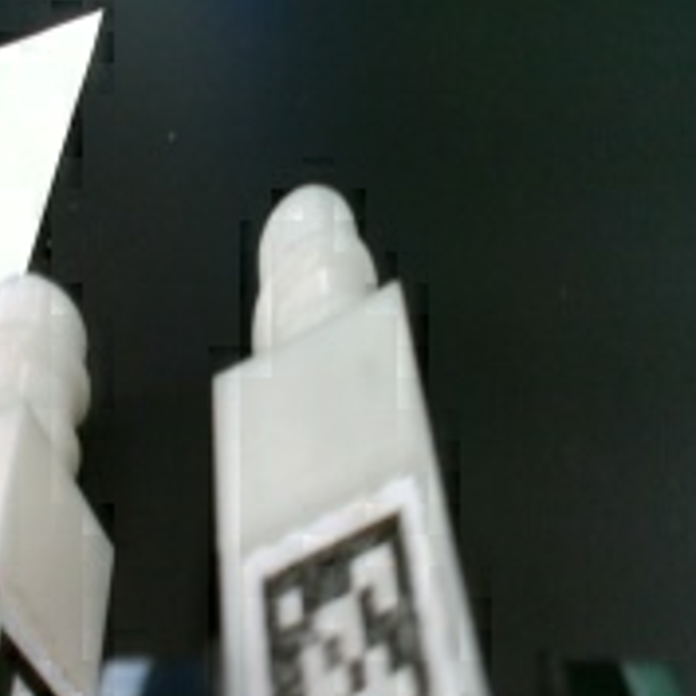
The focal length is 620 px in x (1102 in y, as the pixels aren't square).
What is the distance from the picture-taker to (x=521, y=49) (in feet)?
0.497

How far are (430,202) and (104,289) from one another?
0.081m

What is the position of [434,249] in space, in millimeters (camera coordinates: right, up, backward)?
(19, 12, -134)

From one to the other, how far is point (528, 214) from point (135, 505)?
88 millimetres

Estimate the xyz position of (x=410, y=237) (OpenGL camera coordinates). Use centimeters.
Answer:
(1.4, 1.4, -13.7)

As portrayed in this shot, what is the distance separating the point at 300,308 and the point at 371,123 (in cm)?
6.8

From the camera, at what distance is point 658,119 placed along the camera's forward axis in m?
0.133

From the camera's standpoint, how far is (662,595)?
3.80 inches

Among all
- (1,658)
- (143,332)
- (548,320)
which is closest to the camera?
(1,658)

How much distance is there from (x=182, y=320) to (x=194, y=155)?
0.034m

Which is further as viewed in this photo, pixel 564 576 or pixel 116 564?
pixel 116 564

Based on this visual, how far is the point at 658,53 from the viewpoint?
140 millimetres

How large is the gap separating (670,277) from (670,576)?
3.5 centimetres

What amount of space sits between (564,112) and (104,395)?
0.110 metres

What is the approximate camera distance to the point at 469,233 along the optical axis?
0.437 ft

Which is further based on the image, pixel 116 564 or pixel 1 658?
pixel 116 564

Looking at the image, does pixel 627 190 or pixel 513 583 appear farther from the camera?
pixel 627 190

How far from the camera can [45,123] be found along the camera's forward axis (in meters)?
0.191

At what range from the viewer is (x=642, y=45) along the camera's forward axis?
0.467ft

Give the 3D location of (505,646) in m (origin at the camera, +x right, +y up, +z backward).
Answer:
(0.025, -0.027, -0.099)

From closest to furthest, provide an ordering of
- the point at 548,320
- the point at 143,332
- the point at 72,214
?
the point at 548,320, the point at 143,332, the point at 72,214

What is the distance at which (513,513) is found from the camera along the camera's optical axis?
0.351 feet

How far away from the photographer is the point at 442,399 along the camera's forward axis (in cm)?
11.9
